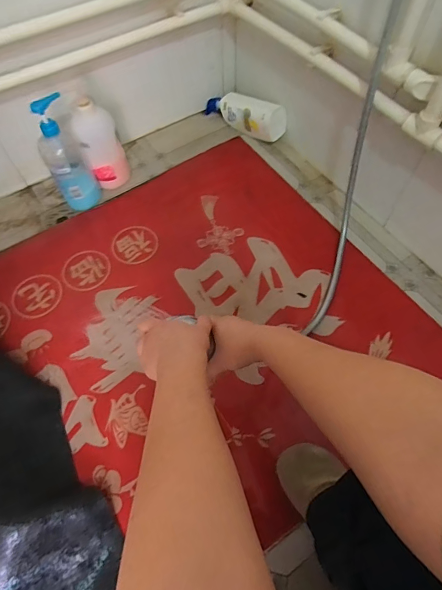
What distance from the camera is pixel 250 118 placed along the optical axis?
100.3 cm

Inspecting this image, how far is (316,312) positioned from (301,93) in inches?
21.33

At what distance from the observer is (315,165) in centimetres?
99.7

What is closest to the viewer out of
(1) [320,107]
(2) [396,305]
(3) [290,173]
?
(2) [396,305]

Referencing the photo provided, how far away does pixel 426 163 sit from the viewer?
712 millimetres

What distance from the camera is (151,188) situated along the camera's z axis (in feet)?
3.102

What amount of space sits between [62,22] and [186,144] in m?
0.373

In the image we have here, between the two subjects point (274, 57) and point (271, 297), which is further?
point (274, 57)

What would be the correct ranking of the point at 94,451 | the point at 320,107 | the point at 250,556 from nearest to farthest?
1. the point at 250,556
2. the point at 94,451
3. the point at 320,107

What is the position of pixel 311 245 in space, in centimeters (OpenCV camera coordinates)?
(21.3, -11.6, 87.8)

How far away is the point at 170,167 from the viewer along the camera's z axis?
0.971m

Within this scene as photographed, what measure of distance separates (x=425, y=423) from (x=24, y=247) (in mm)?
921

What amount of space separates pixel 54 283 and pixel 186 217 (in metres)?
0.339

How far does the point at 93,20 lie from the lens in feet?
2.628

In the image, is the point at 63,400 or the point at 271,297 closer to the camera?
the point at 63,400

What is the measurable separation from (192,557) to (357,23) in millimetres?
869

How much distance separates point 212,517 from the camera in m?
0.199

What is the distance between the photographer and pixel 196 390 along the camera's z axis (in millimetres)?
299

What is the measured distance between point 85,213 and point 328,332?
653 millimetres

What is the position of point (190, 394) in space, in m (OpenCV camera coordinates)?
(-0.023, 0.077, 0.290)

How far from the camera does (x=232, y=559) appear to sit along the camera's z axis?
0.607 feet

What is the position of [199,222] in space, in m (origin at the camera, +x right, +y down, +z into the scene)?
(-0.053, -0.177, 0.911)

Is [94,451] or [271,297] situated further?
[271,297]
